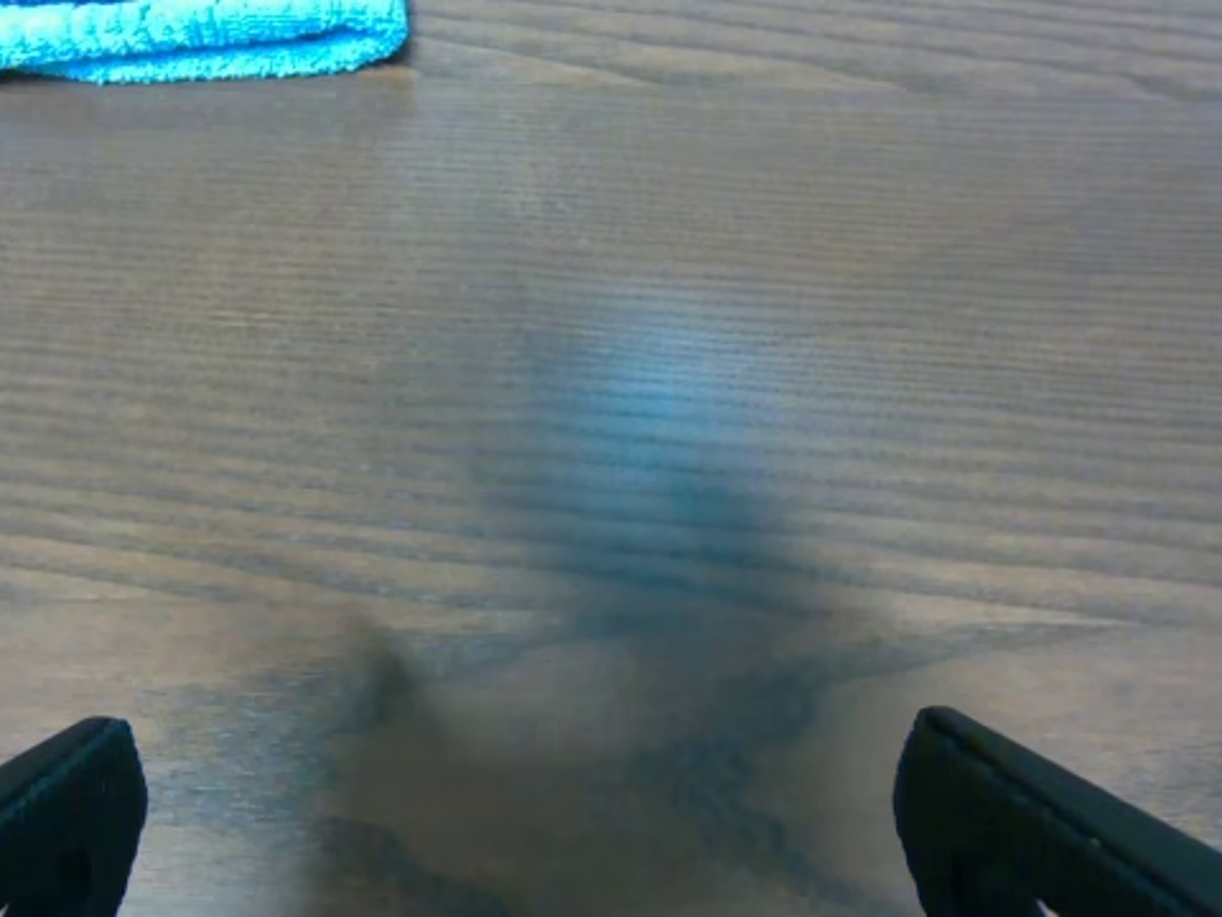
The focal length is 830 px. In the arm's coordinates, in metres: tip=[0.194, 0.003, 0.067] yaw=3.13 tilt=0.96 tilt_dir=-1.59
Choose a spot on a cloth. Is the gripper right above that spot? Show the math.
Cloth: pixel (95, 39)
Where the gripper would land: (488, 821)
Offset right in the picture ≈ -0.126 m
Offset up in the picture ≈ 0.218 m
Picture right, in the arm's axes = (cos(yaw), sin(yaw)) = (cos(3.13), sin(3.13)) = (-1.000, 0.012)
Picture up, in the arm's axes = (-sin(yaw), cos(yaw)) = (-0.012, -1.000)
Move = offset right × picture right + offset up × picture up = -0.126 × (-1.000, 0.012) + 0.218 × (-0.012, -1.000) = (0.123, -0.220) m
New position = tip + move = (0.194, 0.003) + (0.123, -0.220) = (0.317, -0.217) m
Length of the move = √(0.123² + (-0.220)²) = 0.252 m
Lined up (within 0.02 m)? 0.252 ≥ 0.02, so no
